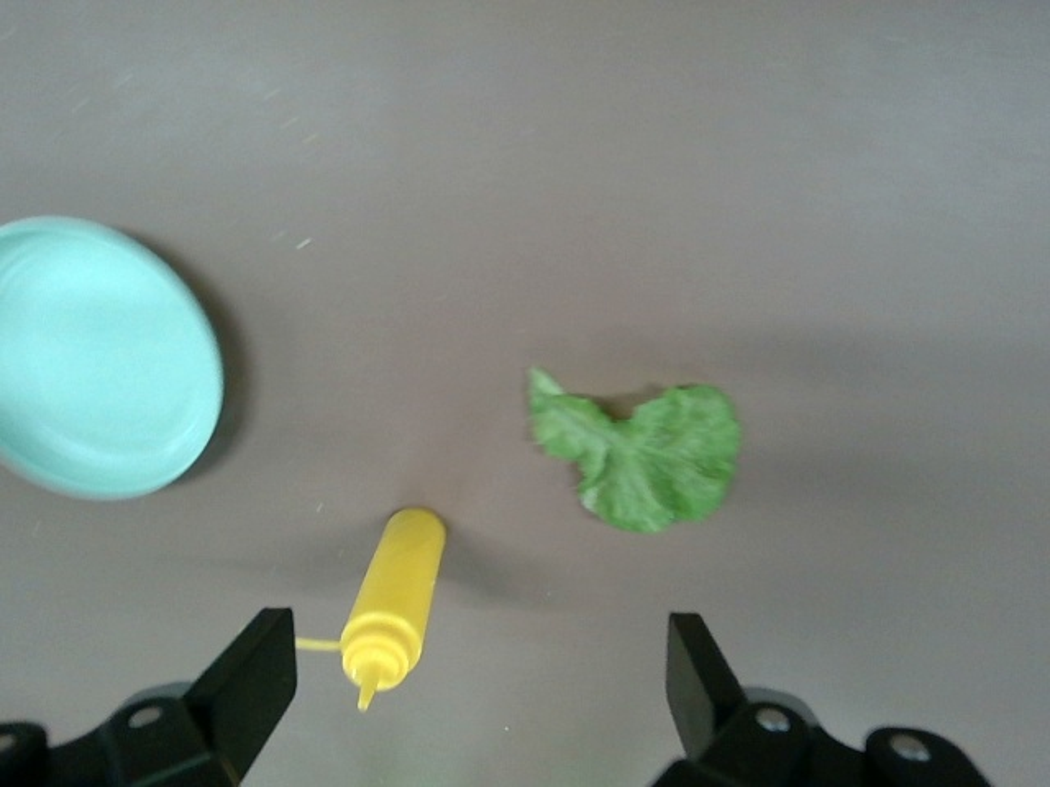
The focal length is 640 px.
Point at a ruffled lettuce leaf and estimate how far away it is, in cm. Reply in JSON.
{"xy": [652, 456], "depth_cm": 46.3}
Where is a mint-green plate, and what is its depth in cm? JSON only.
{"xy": [99, 358], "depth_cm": 46.3}
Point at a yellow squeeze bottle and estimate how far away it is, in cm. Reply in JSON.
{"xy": [399, 599], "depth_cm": 39.1}
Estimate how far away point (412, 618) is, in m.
0.382
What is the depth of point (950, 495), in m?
0.477
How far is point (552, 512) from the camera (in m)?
0.494
